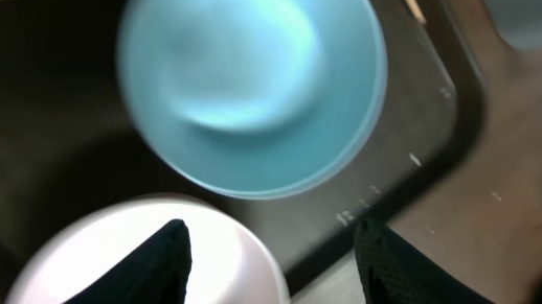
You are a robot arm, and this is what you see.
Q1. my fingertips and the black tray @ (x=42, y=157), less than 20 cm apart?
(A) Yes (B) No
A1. A

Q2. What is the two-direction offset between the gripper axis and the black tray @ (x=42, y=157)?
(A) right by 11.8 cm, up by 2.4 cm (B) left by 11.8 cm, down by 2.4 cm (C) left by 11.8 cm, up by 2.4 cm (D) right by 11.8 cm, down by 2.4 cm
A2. B

